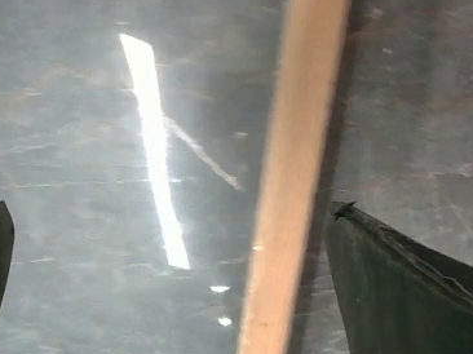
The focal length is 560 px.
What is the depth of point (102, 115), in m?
0.246
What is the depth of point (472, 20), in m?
0.201
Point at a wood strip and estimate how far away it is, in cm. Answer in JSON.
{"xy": [318, 29], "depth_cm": 21.2}
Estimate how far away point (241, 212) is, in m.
0.242
